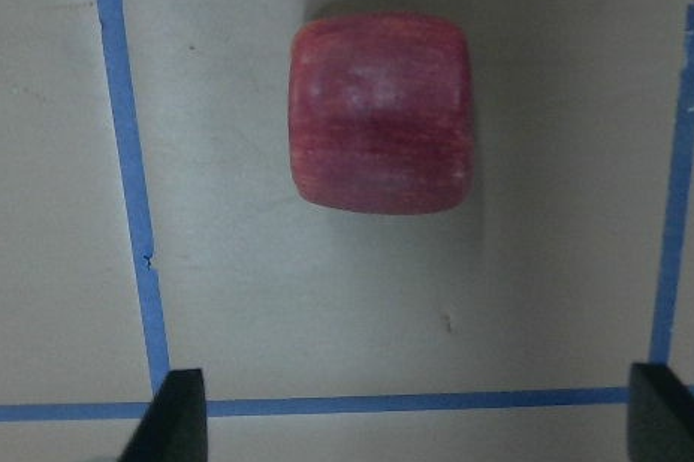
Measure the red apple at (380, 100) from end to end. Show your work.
Real span ~ 7.2 cm
Edge pixels: (380, 12), (380, 213)
Apparent span = 213 - 12 = 201 px
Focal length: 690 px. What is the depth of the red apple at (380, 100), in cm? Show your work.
Distance = focal length * real span / apparent span = 690 * 7.2 / 201 = 24.7 cm
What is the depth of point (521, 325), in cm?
29.9
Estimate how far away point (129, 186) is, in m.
0.283
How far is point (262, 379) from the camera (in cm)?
30.6
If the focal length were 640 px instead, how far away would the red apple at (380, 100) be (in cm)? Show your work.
Distance = focal length * real span / apparent span = 640 * 7.2 / 201 = 22.9 cm
